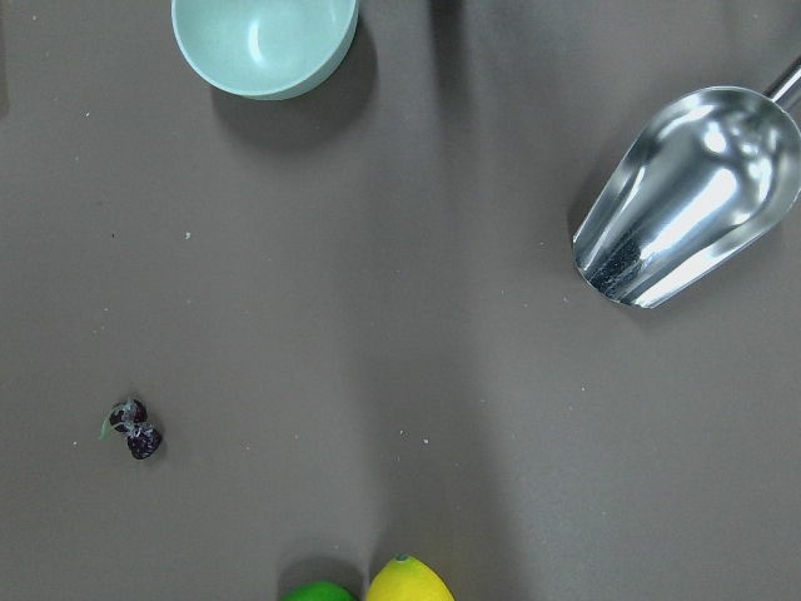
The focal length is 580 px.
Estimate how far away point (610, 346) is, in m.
0.400
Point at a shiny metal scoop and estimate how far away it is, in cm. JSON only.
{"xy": [707, 178], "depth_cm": 36.5}
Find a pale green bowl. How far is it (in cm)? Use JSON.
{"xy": [257, 49], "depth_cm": 44.3}
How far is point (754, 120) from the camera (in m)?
0.352
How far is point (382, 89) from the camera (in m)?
0.431
